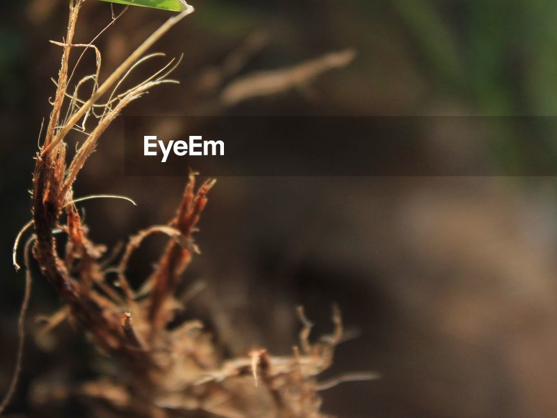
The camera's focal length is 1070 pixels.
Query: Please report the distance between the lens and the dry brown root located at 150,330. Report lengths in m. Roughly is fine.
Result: 0.17 m
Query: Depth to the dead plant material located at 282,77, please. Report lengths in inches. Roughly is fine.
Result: 9 in
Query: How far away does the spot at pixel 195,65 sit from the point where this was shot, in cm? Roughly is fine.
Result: 24 cm
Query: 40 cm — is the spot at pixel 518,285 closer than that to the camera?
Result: yes
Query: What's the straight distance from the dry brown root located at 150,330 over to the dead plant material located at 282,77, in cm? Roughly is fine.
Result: 7 cm
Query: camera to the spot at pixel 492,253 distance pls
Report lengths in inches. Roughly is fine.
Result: 10 in
